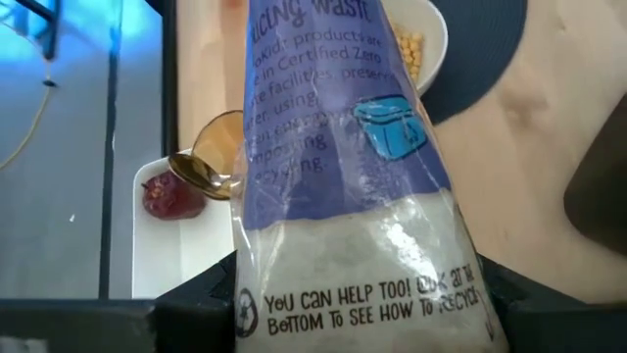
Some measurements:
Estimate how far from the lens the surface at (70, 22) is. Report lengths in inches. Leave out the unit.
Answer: 98.1
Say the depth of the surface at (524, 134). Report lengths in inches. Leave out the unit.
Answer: 14.2
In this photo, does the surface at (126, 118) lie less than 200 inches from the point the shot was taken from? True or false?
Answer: True.
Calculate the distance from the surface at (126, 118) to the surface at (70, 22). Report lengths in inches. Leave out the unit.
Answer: 50.7
